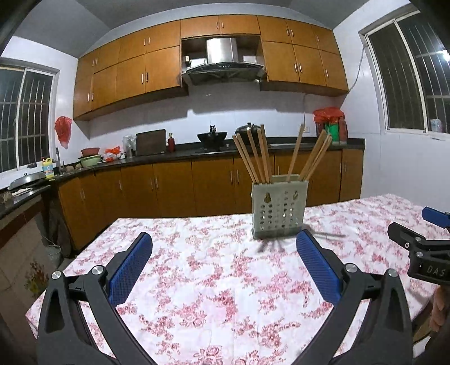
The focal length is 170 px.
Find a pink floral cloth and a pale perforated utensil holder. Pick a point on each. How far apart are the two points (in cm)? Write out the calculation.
Pink floral cloth: pixel (219, 295), depth: about 24.5 cm
Pale perforated utensil holder: pixel (278, 203), depth: about 38.5 cm
Difference across the image: about 19.4 cm
Depth difference = 38.5 - 24.5 = 14.0 cm
Total distance = sqrt(difference across the image^2 + depth difference^2) = sqrt(19.4^2 + 14.0^2) = 23.9 cm
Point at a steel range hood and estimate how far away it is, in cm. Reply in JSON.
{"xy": [222, 66], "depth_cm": 145.7}
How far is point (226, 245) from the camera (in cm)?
39.7
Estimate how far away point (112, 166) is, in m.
1.539
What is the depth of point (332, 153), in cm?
154.4
